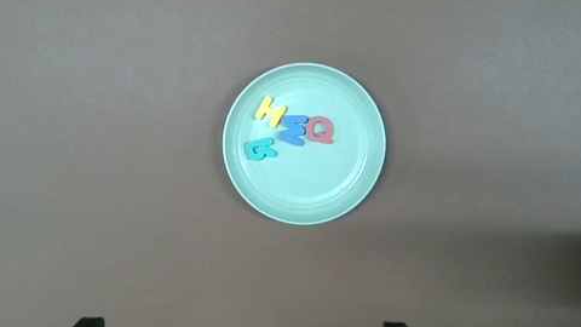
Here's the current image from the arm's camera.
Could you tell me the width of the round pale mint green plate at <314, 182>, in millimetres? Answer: approximately 200mm
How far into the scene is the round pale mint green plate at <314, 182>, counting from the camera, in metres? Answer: approximately 0.602m
